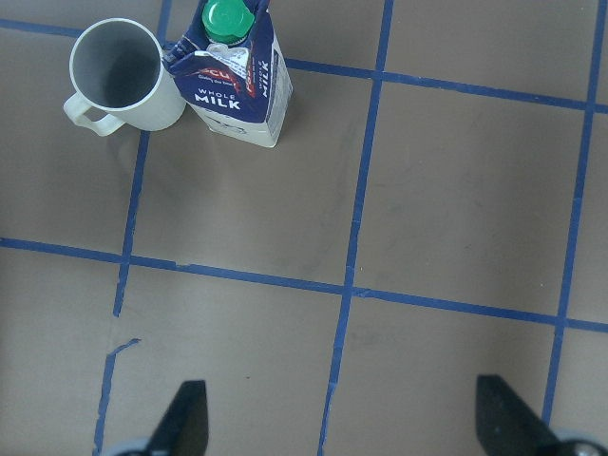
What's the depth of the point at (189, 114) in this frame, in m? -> 0.485 meters
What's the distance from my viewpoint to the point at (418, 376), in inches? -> 19.1 inches
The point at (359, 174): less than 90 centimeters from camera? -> yep
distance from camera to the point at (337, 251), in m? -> 0.485 meters
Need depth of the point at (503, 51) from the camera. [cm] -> 48.4 centimeters
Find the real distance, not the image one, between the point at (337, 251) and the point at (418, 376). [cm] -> 16.4 centimeters
